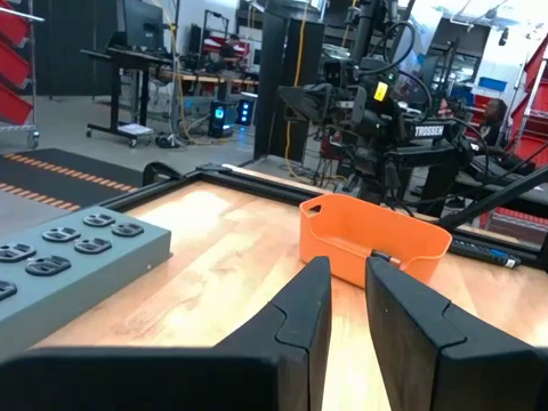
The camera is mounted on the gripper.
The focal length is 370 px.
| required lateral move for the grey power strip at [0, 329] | Left |
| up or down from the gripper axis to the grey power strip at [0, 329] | Down |
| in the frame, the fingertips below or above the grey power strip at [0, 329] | Above |
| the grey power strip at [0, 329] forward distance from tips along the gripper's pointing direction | 12.1cm |
